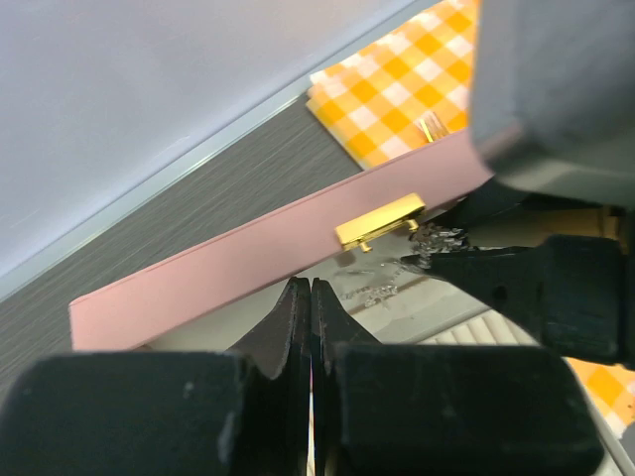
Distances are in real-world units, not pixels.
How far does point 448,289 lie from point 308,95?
0.28 m

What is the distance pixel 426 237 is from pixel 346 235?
4.2cm

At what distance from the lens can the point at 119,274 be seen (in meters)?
0.39

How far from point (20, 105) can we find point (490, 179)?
0.35 meters

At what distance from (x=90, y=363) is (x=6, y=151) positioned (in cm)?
38.2

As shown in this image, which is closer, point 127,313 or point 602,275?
point 602,275

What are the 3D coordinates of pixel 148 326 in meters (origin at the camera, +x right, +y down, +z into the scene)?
(-0.057, 0.029, 0.131)

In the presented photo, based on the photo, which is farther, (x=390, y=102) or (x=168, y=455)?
(x=390, y=102)

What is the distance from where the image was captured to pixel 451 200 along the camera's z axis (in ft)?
0.45

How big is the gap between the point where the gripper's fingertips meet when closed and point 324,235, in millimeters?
24

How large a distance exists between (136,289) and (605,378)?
14.88 inches

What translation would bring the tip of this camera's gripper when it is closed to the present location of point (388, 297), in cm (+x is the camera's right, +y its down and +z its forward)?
(4.8, 1.9, 9.9)

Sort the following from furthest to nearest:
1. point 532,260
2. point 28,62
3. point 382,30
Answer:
point 382,30 → point 28,62 → point 532,260

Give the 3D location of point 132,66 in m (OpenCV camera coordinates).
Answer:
(-0.161, -0.150, 0.335)

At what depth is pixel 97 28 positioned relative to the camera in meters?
0.29

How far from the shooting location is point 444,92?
43.4 centimetres

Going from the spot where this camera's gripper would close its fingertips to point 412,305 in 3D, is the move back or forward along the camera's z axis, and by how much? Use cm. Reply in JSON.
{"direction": "forward", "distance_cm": 12.4}

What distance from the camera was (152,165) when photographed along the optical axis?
0.43 metres

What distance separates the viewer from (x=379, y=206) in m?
0.14

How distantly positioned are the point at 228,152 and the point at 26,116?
0.18 metres

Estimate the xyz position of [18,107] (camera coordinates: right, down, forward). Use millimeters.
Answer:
(-234, -103, 300)

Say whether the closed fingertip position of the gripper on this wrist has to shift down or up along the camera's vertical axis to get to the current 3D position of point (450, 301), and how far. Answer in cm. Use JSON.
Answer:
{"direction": "down", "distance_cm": 2.8}

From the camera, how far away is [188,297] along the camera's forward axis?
0.13 m

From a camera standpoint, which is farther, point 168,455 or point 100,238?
point 100,238

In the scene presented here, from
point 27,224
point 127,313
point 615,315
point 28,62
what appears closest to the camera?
point 615,315

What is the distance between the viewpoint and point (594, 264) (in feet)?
0.23

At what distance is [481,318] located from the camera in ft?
0.96
